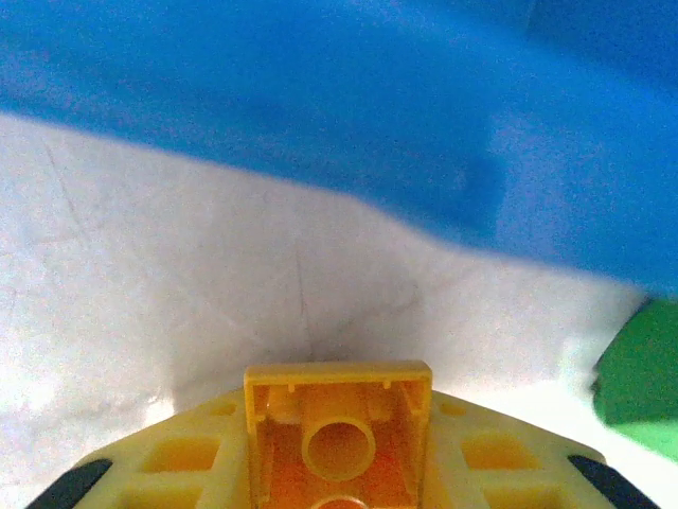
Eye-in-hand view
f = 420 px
> Camera distance of point (251, 169) (mm)? Reply in plain English.
The range from the camera to point (251, 169) is 80 mm.
> Tell me how far into the scene point (116, 312) sits, measured from the camera. Give it in mm. Reply in plain English.
The camera sees point (116, 312) at a depth of 84 mm.
> Tell me the distance from the viewpoint to point (144, 186). Give it in mm. Reply in plain English.
In this image, the depth of point (144, 186) is roughly 78 mm.
> How far back from the lens is point (445, 215) (mm)? Reply in plain English.
Looking through the camera, point (445, 215) is about 88 mm away.
> Tell me the distance from the viewpoint to point (155, 262). Give it in mm. Reply in plain English.
From the look of it, point (155, 262) is 82 mm from the camera.
> what depth is point (466, 175) at
Give it in mm. Reply in plain English.
Looking through the camera, point (466, 175) is about 86 mm away.
> is point (483, 386) further away than 50 mm from cam
Yes.
> What distance is there between point (116, 312) and point (144, 186) (mm)? Reply in plain English.
The distance of point (116, 312) from point (144, 186) is about 27 mm.
